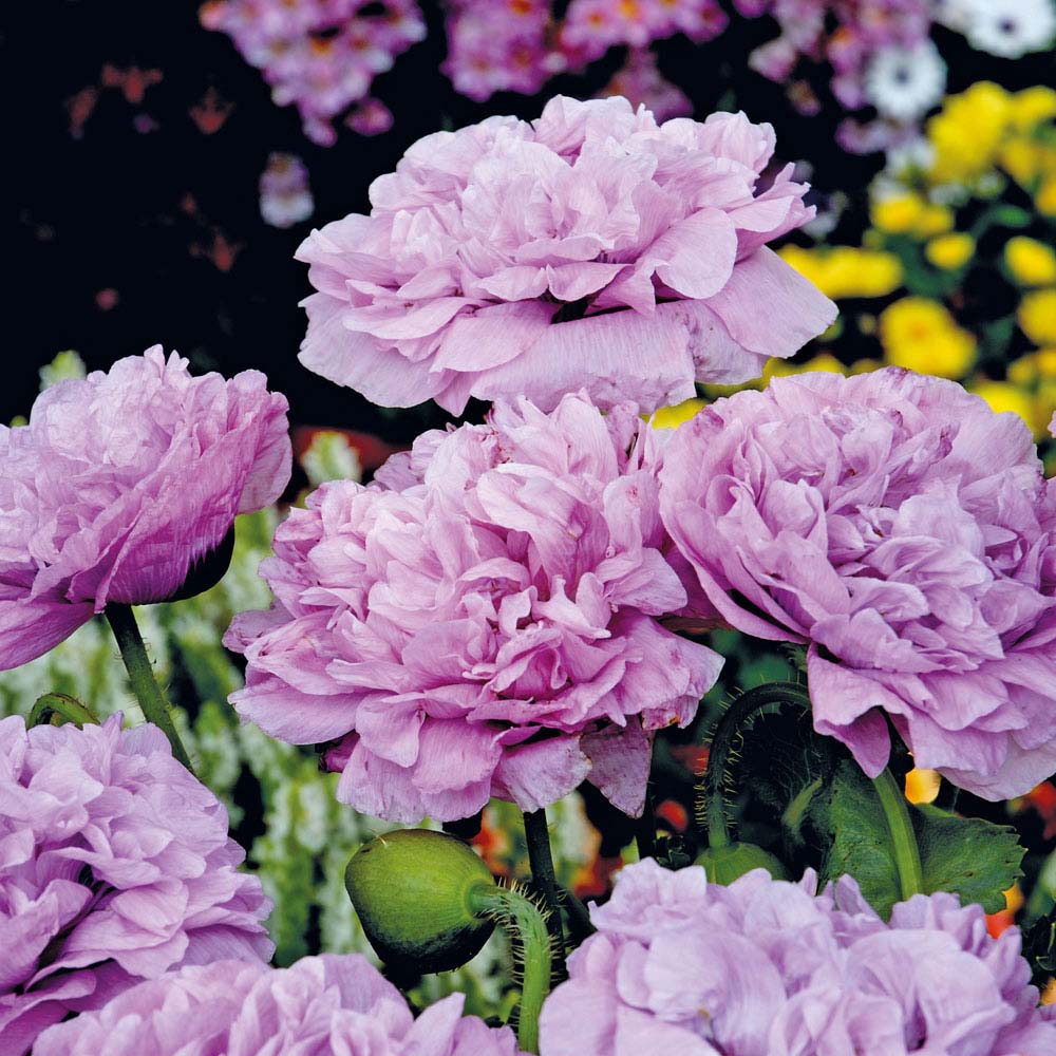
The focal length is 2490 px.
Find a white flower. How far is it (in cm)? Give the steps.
Position in the image: (905, 80)
Edges: (870, 101), (941, 59)
Span in pixels = sqrt((941 - 870)**2 + (101 - 59)**2) = 82 px
Real span ~ 4.3 cm
Distance = focal length * real span / span in pixels = 2490 * 4.3 / 82 = 130.6 cm
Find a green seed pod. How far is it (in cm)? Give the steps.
Position in the image: (419, 899)
Edges: (375, 838), (466, 961)
Span in pixels = sqrt((466 - 375)**2 + (961 - 838)**2) = 153 px
Real span ~ 2.7 cm
Distance = focal length * real span / span in pixels = 2490 * 2.7 / 153 = 43.9 cm
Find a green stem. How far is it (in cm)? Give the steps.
Position in the image: (144, 678)
Edges: (112, 604), (192, 771)
Span in pixels = sqrt((192 - 112)**2 + (771 - 604)**2) = 185 px
Real span ~ 3.7 cm
Distance = focal length * real span / span in pixels = 2490 * 3.7 / 185 = 49.8 cm
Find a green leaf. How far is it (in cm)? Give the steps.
Position in the image: (938, 841)
Edges: (811, 817), (1020, 874)
Span in pixels = sqrt((1020 - 811)**2 + (874 - 817)**2) = 217 px
Real span ~ 4.0 cm
Distance = focal length * real span / span in pixels = 2490 * 4.0 / 217 = 45.9 cm
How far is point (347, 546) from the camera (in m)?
0.455
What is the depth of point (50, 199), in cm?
126.3
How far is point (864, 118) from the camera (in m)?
1.308
